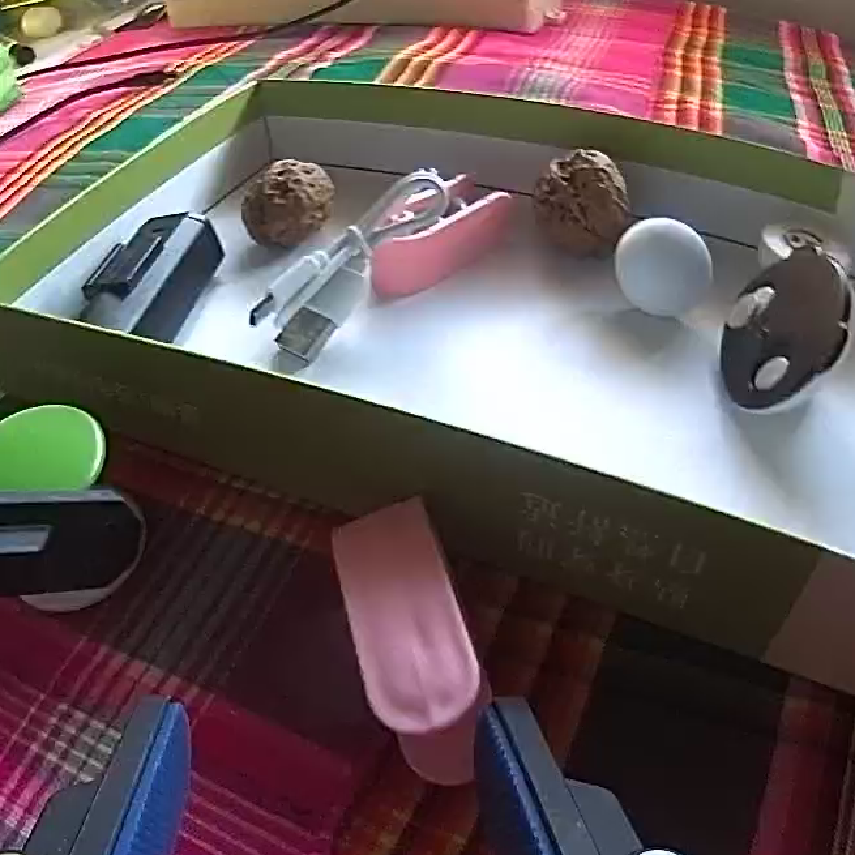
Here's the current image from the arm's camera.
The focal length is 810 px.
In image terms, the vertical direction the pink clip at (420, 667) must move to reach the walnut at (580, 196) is up.
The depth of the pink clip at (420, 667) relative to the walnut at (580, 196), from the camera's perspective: closer.
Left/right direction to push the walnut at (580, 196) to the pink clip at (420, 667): left.
